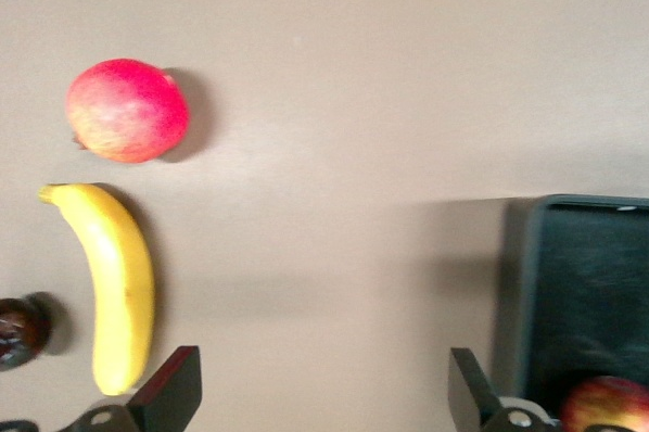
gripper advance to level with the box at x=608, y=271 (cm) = 15.3
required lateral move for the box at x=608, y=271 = right
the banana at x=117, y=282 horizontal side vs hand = left
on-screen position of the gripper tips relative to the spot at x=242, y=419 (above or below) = above
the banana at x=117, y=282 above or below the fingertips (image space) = above
